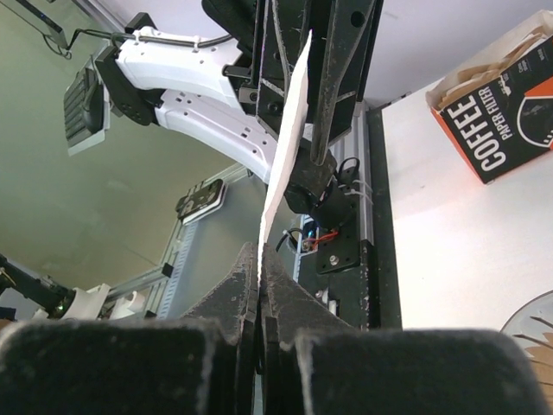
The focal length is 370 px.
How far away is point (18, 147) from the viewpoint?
110.6cm

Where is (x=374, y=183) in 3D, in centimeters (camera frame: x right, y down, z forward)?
(15.8, -3.8, 61.1)

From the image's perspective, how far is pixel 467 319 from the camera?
39.0cm

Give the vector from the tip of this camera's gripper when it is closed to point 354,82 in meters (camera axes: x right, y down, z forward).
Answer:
(0.053, -0.091, 0.073)

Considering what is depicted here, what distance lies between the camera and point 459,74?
422mm

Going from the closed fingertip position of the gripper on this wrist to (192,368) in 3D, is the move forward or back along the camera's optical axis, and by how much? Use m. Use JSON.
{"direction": "back", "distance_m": 0.118}

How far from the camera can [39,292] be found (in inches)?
36.16

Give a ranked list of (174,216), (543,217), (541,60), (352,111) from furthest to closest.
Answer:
1. (174,216)
2. (543,217)
3. (541,60)
4. (352,111)

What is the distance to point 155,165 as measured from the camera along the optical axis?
1.102 m

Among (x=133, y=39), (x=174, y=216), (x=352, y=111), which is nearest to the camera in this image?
(x=352, y=111)

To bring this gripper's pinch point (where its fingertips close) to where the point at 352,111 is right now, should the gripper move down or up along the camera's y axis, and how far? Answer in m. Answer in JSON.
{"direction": "up", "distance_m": 0.076}

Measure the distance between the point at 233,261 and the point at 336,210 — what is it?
0.267 metres

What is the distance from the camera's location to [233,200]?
890mm

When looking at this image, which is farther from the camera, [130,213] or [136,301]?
[130,213]

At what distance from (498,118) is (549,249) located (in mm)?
146

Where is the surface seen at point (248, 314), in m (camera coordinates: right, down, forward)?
(-0.006, 0.023, 0.080)

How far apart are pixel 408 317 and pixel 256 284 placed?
383mm

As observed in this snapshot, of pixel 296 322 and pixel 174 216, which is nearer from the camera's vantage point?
pixel 296 322

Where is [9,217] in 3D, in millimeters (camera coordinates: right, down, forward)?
(-978, 37, 1318)

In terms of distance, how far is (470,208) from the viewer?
466 mm

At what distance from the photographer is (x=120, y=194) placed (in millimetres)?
1193

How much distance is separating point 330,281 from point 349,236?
0.073m

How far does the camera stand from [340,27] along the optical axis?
0.188 metres

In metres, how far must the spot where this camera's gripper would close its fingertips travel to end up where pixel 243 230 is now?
0.634

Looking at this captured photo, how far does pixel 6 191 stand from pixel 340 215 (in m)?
1.222

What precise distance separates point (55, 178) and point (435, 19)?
3.762ft

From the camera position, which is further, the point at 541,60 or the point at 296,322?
the point at 541,60
